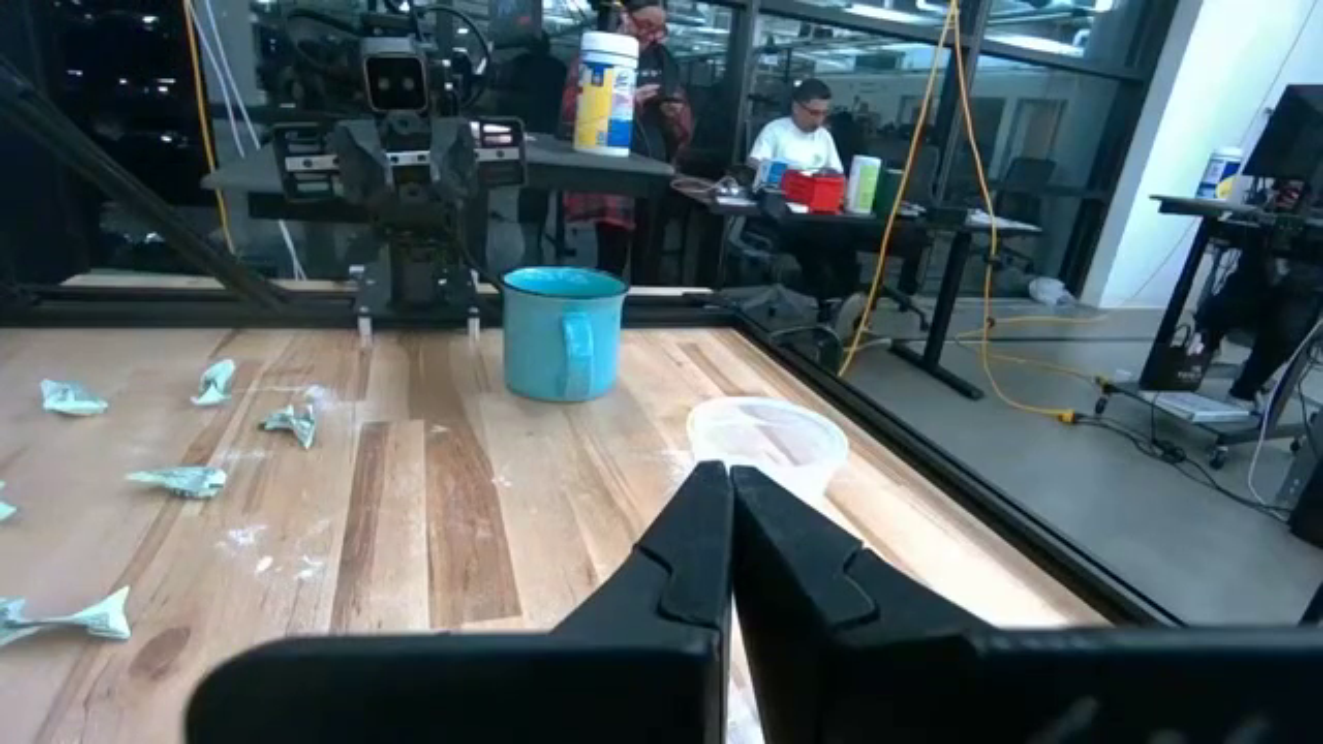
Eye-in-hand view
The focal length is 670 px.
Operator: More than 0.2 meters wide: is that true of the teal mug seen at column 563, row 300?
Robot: no
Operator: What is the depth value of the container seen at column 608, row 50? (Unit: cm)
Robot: 125.3 centimeters
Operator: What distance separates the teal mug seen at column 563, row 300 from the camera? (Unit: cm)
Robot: 53.1 centimeters
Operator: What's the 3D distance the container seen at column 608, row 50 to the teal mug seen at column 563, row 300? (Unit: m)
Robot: 0.908 meters
